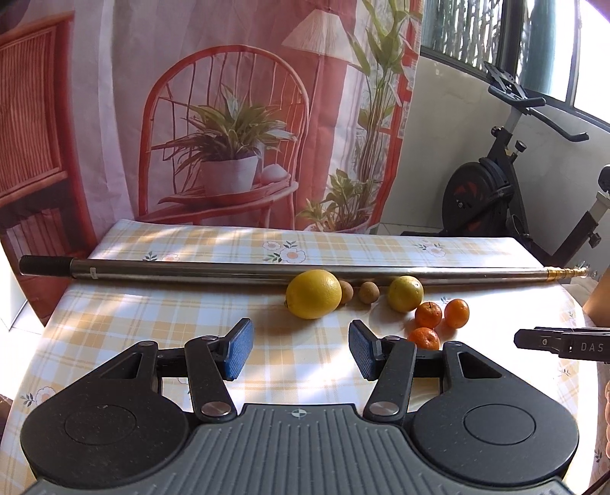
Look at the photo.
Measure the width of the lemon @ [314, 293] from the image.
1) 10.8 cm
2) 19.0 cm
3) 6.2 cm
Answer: 3
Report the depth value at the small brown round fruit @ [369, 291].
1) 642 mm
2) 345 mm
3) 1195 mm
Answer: 2
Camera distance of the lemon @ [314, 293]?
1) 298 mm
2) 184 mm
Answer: 1
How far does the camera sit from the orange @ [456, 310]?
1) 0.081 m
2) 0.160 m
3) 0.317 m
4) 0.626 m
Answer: 3
